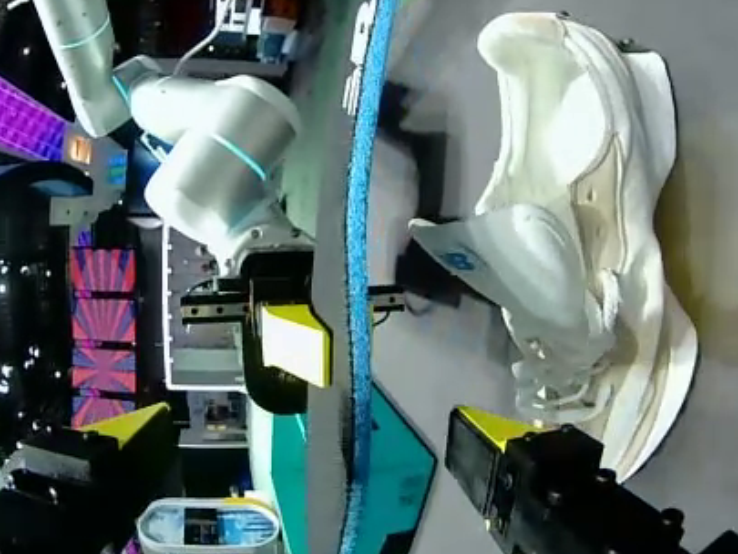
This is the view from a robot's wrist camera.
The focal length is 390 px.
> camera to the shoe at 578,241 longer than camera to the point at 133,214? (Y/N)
N
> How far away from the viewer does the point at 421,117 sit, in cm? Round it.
48 cm
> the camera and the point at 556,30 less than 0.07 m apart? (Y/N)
N
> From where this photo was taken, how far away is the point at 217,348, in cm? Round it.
676 cm
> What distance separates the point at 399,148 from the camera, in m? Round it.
0.54 m
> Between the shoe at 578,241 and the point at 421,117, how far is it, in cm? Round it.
39 cm
